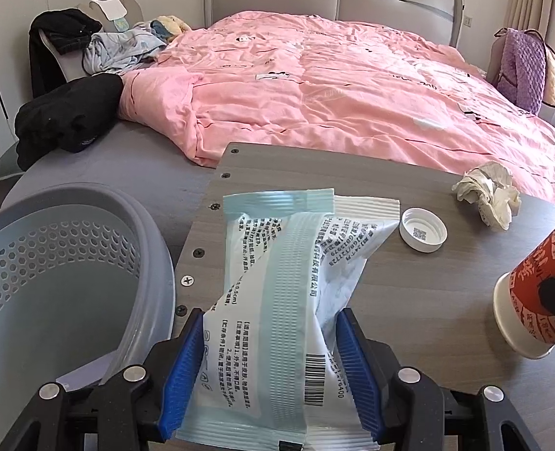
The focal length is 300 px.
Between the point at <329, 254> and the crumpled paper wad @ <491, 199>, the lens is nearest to the point at <329, 254>.
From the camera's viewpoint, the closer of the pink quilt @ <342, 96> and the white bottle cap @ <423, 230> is the white bottle cap.
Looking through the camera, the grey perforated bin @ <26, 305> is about 24cm away.
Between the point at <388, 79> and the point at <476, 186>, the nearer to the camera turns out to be the point at <476, 186>.
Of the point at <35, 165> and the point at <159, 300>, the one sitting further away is the point at <35, 165>.
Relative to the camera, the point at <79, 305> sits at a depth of 29cm.
